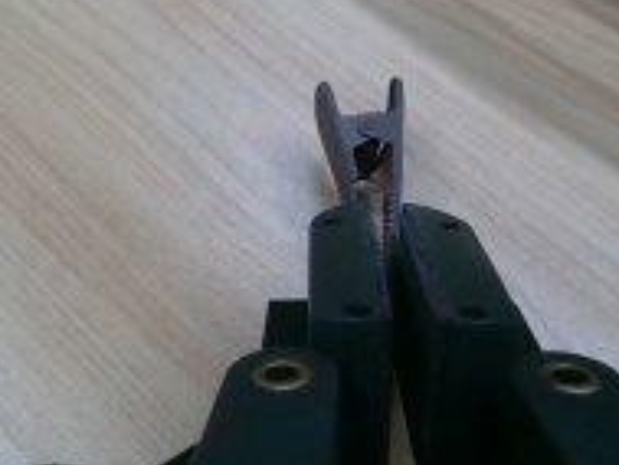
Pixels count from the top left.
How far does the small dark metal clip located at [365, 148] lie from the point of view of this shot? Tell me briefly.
The camera is separated from the small dark metal clip located at [365, 148] by 10.9 centimetres.
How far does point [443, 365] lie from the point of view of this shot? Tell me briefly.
The camera is separated from point [443, 365] by 7.4 centimetres.
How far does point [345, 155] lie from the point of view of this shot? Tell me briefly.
The camera is separated from point [345, 155] by 10.7 centimetres.
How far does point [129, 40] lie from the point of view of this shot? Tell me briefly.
The camera is separated from point [129, 40] by 14.8 centimetres.
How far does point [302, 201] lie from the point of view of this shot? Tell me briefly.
The camera is separated from point [302, 201] by 12.6 centimetres.
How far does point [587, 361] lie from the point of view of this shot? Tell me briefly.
The camera is separated from point [587, 361] by 7.1 centimetres.
